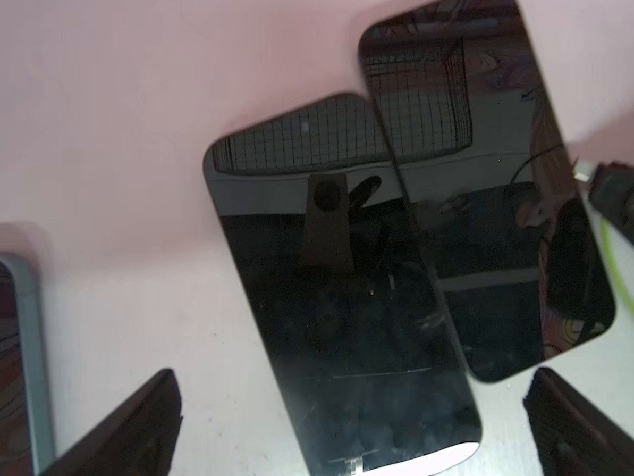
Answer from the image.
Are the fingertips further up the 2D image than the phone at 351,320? No.
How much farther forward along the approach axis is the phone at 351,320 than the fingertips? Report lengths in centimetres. Roughly 4.3 centimeters.
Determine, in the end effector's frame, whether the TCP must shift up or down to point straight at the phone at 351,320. Down.
